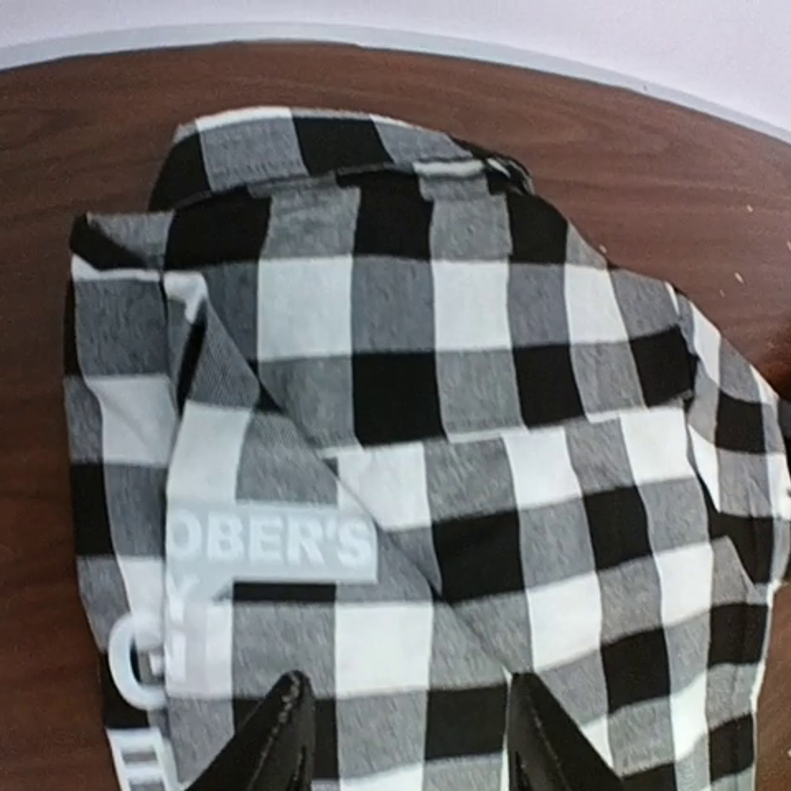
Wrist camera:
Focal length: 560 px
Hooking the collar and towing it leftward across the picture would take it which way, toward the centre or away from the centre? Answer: away from the centre
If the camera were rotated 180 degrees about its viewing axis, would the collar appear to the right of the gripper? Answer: yes
